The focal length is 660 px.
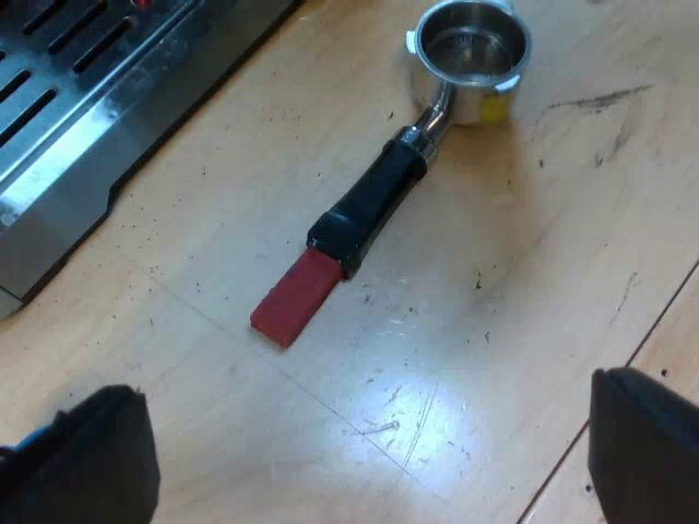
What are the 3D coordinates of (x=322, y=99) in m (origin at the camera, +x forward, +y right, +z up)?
(0.362, -0.019, 0.098)

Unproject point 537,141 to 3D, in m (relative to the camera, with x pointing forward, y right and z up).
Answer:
(0.362, 0.098, 0.075)

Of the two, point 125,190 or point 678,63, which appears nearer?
point 125,190

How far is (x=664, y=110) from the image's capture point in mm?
371

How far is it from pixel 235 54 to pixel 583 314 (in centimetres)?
21.9

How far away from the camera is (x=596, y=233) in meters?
0.348

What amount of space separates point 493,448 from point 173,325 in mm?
164

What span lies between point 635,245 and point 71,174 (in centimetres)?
27.6

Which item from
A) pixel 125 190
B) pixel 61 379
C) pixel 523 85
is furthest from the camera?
pixel 523 85

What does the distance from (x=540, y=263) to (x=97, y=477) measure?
28.1 cm

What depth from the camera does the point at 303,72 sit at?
0.366 m

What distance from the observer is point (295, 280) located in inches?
12.64

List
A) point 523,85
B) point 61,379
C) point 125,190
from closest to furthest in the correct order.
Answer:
point 61,379 < point 125,190 < point 523,85

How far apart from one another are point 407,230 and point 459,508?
13.7 centimetres

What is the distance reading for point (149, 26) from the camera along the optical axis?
0.996 ft

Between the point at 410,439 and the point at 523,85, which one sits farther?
the point at 523,85

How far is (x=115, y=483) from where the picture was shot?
0.101m

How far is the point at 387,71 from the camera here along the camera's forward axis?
36.9 cm

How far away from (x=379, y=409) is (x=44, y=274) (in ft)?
0.560

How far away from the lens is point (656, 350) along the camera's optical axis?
33.2cm

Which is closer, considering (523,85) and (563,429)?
(563,429)

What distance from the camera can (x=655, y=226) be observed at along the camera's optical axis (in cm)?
35.1

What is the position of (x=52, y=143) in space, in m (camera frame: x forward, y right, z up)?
(0.287, -0.131, 0.058)
